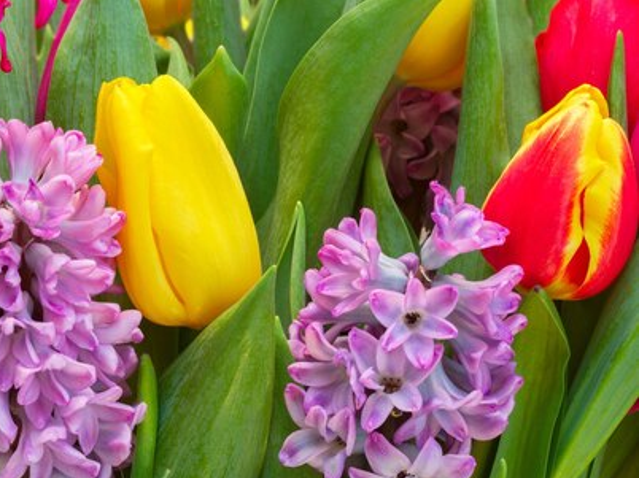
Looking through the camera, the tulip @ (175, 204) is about 0.502 m away.
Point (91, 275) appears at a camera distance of 0.473 m.
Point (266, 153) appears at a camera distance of 0.582 m.
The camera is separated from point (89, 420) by 0.484 m.
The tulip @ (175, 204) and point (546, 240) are 0.094 m apart.
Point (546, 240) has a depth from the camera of 0.510 m.
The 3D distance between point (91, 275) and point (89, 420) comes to 0.036 m.
